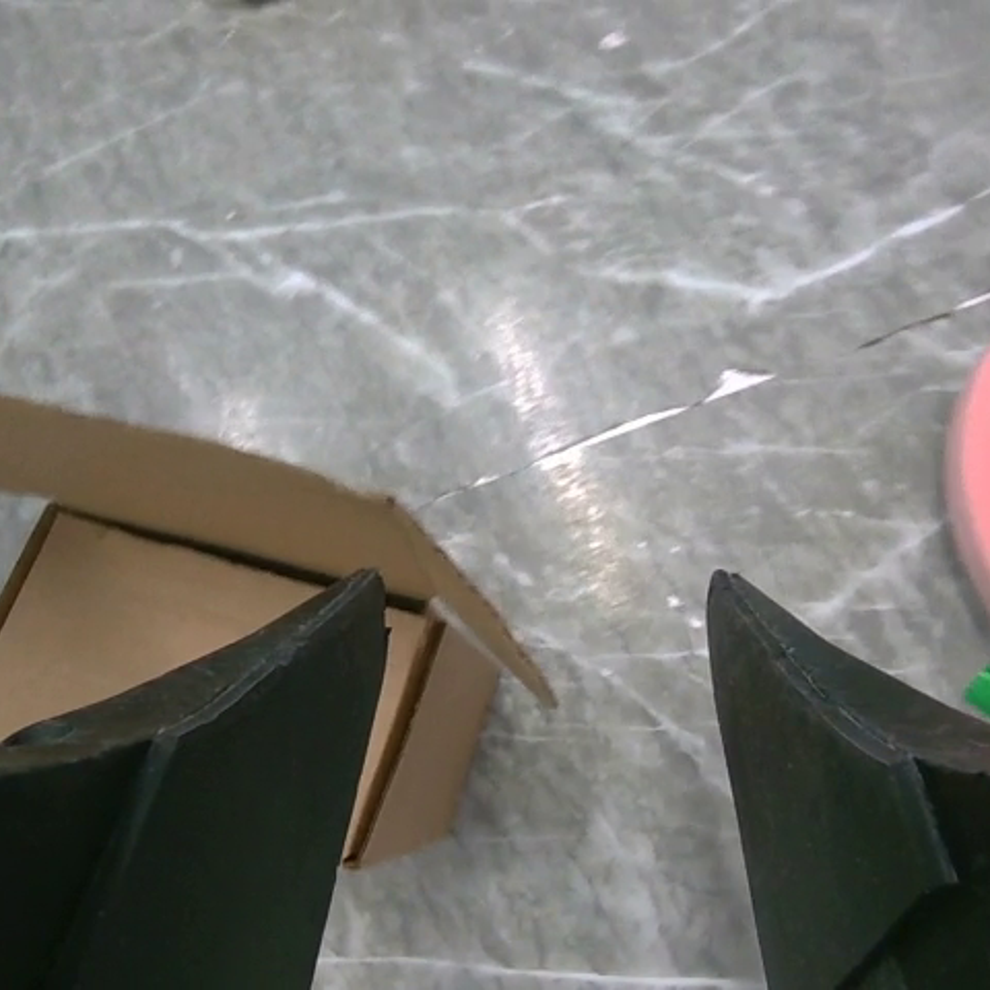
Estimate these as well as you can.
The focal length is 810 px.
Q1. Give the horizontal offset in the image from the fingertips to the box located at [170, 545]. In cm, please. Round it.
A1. 10 centimeters left

